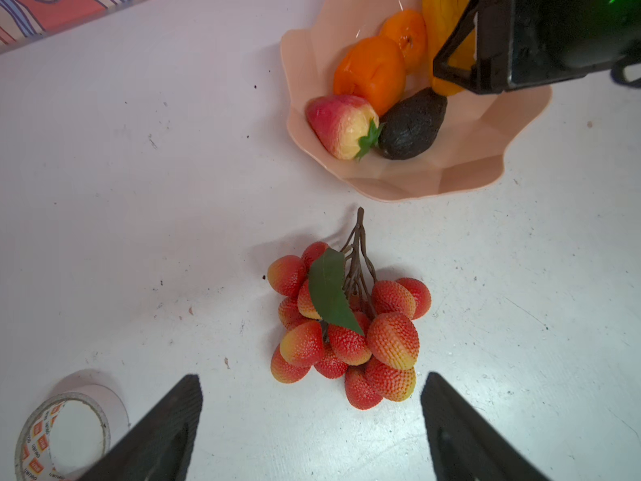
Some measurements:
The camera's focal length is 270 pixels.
<question>After mirroring the image left-to-right, is the pale peach fruit bowl at pixel (462, 168) on the left or right side?</question>
<answer>left</answer>
<question>Scanning this image right to left, as in Arabic, would you reach the pale peach fruit bowl at pixel (462, 168) after or before the centre?</question>
<answer>before</answer>
<question>If a divider is placed between the tape roll at pixel (63, 437) and the dark avocado at pixel (412, 123), on which side of it in the image does the dark avocado at pixel (412, 123) end up, left or right?</question>
<answer>right</answer>
<question>If you average the pixel positions of the dark avocado at pixel (412, 123) and the tape roll at pixel (63, 437), is the result to the left or right of the dark avocado at pixel (412, 123)?</question>
<answer>left</answer>
